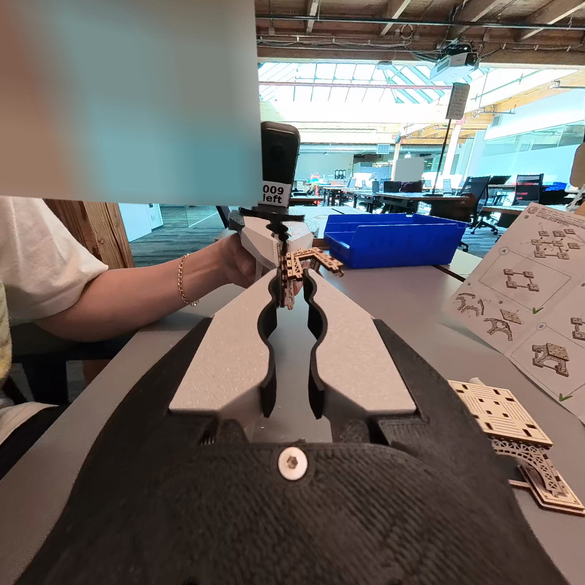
The surface at (444, 197) is at a depth of 2920 mm.
The 3D distance between the surface at (444, 197) and the surface at (158, 270) comes to 3454 mm.
The camera sees the surface at (298, 147) at a depth of 249 mm.
The distance between the lens and the surface at (574, 476) is 172 mm.
The surface at (158, 270) appears at a camera distance of 318 mm.
Of the two, the surface at (534, 450) and the surface at (27, 437), the farther is the surface at (27, 437).
